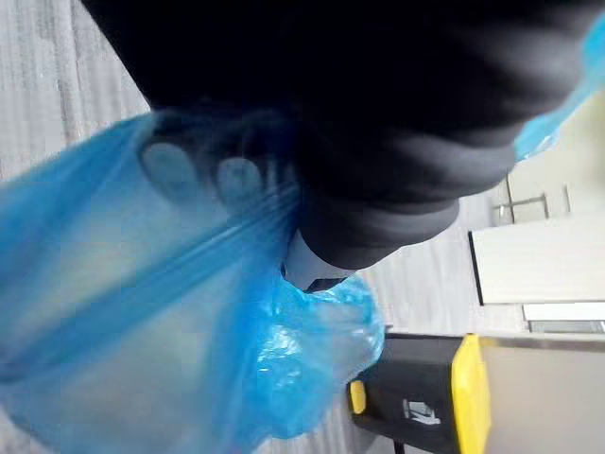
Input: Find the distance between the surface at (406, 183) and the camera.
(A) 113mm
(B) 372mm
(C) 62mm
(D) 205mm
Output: (C)
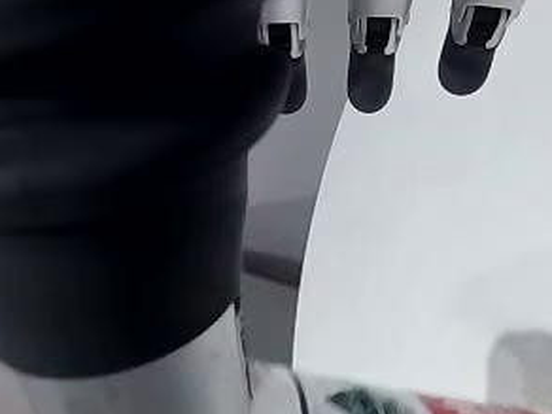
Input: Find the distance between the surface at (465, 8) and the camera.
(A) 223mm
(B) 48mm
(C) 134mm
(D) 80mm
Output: (C)
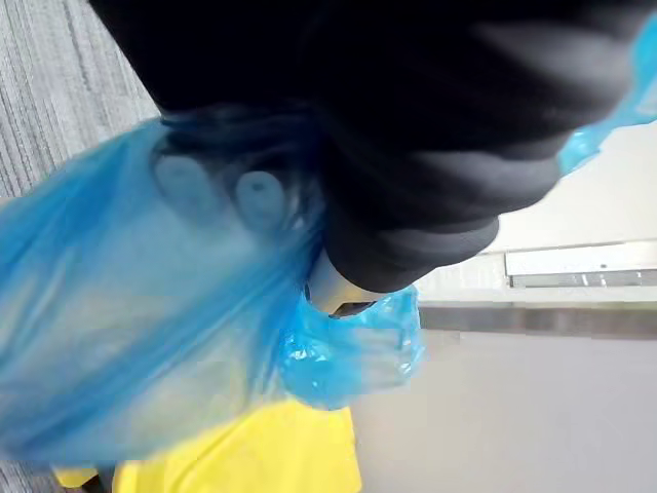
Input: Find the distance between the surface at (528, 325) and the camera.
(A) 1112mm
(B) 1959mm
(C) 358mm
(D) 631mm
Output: (C)
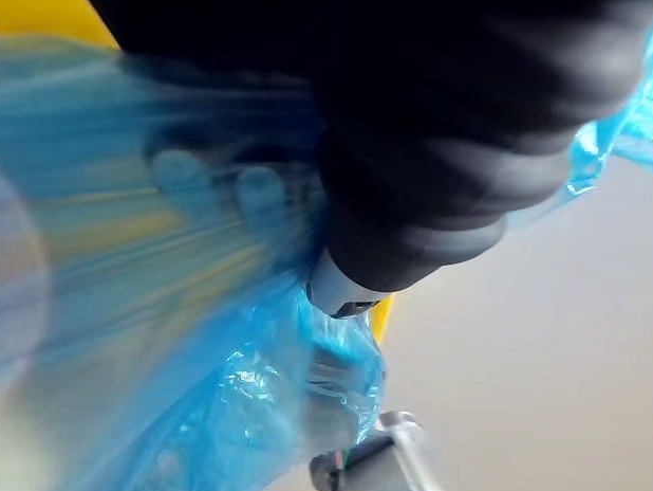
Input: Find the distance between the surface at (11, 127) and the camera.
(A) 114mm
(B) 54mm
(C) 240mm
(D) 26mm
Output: (A)
